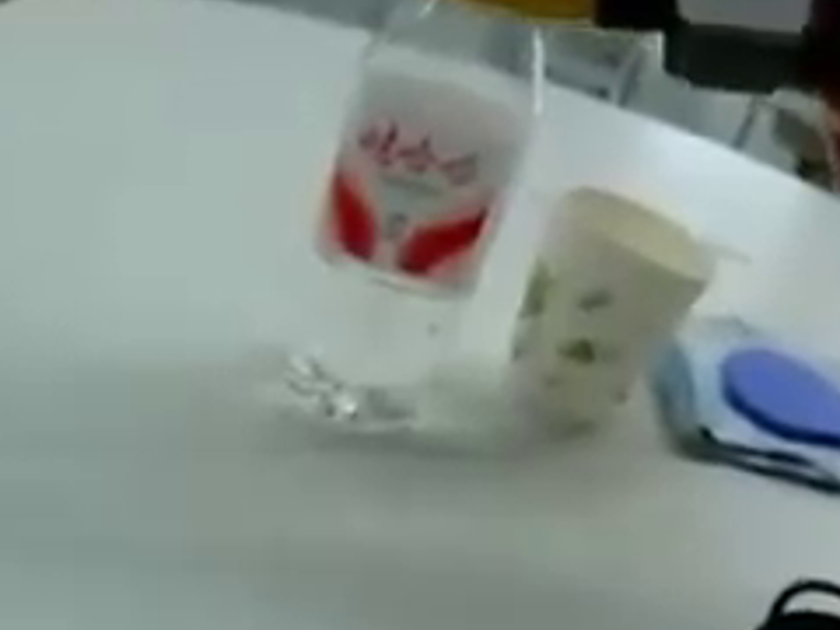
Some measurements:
**Question:** Moving the center of a region of interest from the blue disc at (792,397) over to the paper cup at (600,302), is the horizontal move to the left or right?
**Answer:** left

**Question:** Suppose the paper cup at (600,302) stays put and the blue disc at (792,397) gets nudged away from it. Seen from the camera, does the blue disc at (792,397) slide right or left?
**Answer:** right

**Question:** If detections are sorted by top-left-origin y in descending order, which comes first, the paper cup at (600,302) or the blue disc at (792,397)?
**Answer:** the blue disc

